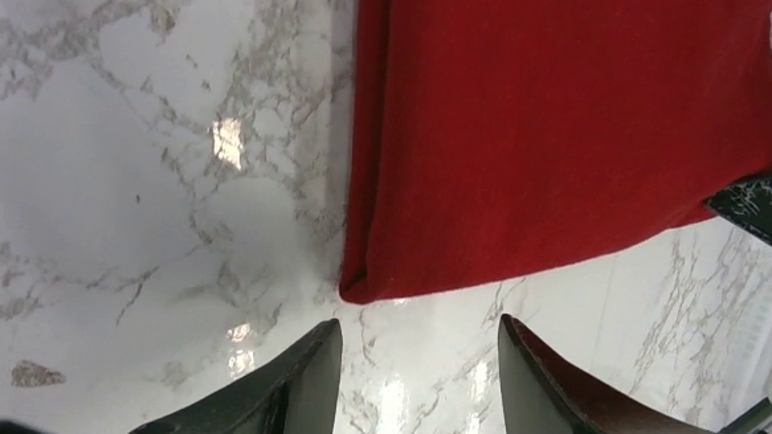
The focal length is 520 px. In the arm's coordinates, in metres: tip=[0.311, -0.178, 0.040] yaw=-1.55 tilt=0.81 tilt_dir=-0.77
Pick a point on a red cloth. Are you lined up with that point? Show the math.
Red cloth: at (555, 103)
Where the gripper would land if it went straight down: (371, 304)
Gap right in the picture: about 0.067 m
Gap up in the picture: about 0.060 m
Picture right, in the arm's axes = (cos(yaw), sin(yaw)) = (cos(-1.55), sin(-1.55)) = (0.021, -1.000)
Picture up, in the arm's axes = (-sin(yaw), cos(yaw)) = (1.000, 0.021)
Move = gap right * picture right + gap up * picture up = 0.067 * (0.021, -1.000) + 0.060 * (1.000, 0.021) = (0.061, -0.066) m
New position = tip + move = (0.311, -0.178) + (0.061, -0.066) = (0.372, -0.244) m
Distance to move = sqrt(0.061^2 + (-0.066)^2) = 0.090 m
Lined up (within 0.02 m)? 0.090 >= 0.02, so no
